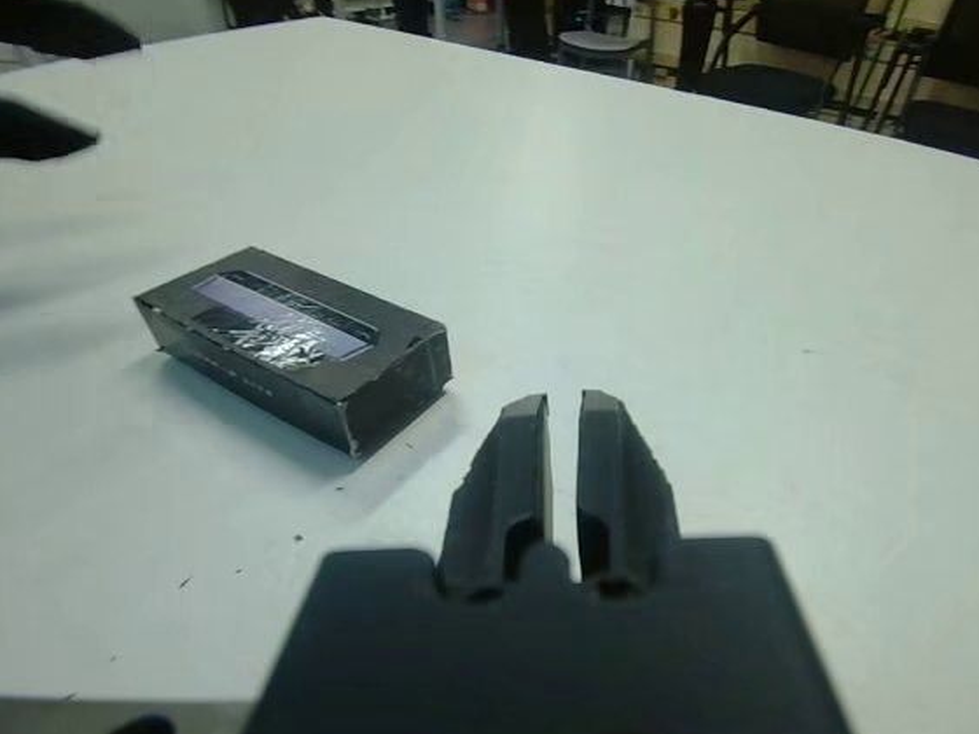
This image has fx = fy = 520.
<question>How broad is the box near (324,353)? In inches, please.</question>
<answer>2.3 in</answer>
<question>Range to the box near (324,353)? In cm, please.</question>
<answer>18.2 cm</answer>
